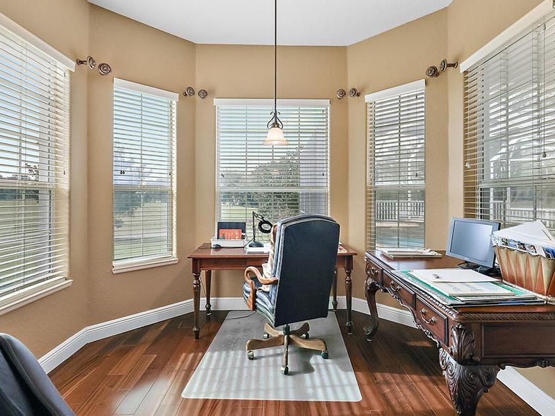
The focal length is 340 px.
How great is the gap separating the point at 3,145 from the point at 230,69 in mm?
2217

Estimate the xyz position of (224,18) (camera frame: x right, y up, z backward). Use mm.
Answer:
(-491, 1752, -3106)

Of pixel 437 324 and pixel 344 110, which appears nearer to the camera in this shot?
pixel 437 324

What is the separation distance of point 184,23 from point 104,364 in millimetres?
3011

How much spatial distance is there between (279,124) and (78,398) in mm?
2428

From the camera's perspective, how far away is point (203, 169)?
11.9 ft

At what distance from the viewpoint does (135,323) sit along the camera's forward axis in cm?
316

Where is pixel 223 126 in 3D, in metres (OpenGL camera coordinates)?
(-0.58, 0.88, -3.65)

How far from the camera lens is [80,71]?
9.17 feet

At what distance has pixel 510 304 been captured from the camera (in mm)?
1390

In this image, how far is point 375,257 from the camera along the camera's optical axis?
8.26 ft

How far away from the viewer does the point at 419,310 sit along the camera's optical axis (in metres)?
1.68

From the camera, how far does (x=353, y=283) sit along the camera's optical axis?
3559 millimetres

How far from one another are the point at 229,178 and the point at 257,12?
1.61m

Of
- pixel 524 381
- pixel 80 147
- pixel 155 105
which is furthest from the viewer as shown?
pixel 155 105

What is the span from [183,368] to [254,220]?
5.32ft

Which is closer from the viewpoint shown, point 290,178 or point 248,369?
point 248,369

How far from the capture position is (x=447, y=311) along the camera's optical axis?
138 cm

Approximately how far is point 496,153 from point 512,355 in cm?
150

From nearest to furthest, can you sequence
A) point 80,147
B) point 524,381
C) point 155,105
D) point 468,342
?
point 468,342 < point 524,381 < point 80,147 < point 155,105

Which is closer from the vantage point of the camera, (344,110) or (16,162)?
(16,162)

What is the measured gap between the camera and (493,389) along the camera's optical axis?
2.10m

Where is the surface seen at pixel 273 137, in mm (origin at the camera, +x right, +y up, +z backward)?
(-33, 601, -2842)
